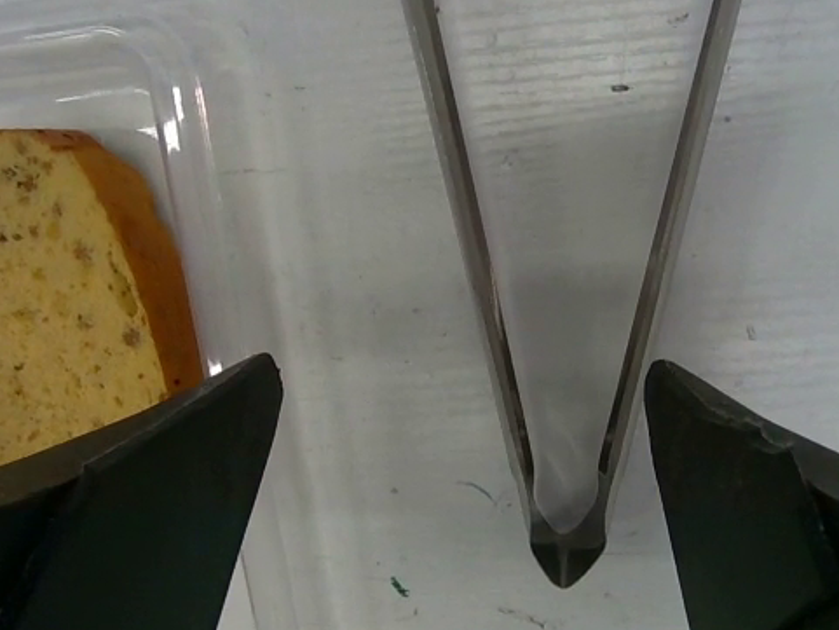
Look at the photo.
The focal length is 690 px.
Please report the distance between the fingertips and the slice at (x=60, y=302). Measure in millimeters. 116 millimeters.
